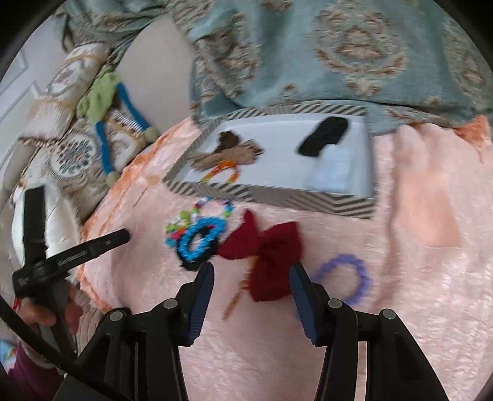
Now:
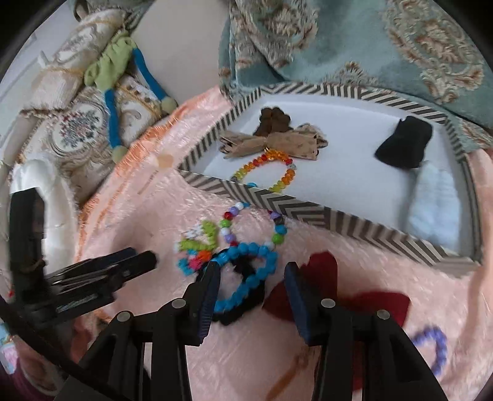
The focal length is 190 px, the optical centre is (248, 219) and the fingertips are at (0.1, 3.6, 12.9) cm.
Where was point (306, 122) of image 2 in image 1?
[249, 138]
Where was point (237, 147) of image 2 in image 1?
[202, 162]
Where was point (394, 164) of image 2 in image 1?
[309, 154]
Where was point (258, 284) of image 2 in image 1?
[214, 238]
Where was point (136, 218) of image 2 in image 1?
[133, 223]
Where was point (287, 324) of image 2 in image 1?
[235, 262]
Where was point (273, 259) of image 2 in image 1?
[222, 224]
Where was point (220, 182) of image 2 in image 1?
[190, 184]
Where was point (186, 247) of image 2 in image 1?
[170, 229]
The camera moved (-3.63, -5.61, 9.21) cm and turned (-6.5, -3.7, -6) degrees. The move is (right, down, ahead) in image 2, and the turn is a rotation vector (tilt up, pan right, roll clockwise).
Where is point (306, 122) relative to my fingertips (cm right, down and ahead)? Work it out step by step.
In image 1: (249, 138)
Lens distortion: too large to triangulate
Depth by eye ≈ 24.2 cm
Right of the camera ≈ 8.4 cm
Down from the camera ≈ -14.1 cm
From the fingertips = (right, down, depth) - fingertips = (8.4, -14.1, 24.2) - (0.1, 3.6, 12.9) = (8.3, -17.7, 11.3) cm
Between the fingers? no
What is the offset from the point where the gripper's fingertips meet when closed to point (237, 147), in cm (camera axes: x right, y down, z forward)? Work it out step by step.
In image 1: (202, 162)
Lens distortion: too large to triangulate
Depth by eye ≈ 22.5 cm
Right of the camera ≈ -1.3 cm
Down from the camera ≈ -8.9 cm
From the fingertips = (right, down, depth) - fingertips = (-1.3, -8.9, 22.5) - (0.1, 3.6, 12.9) = (-1.4, -12.5, 9.6) cm
Between the fingers? no
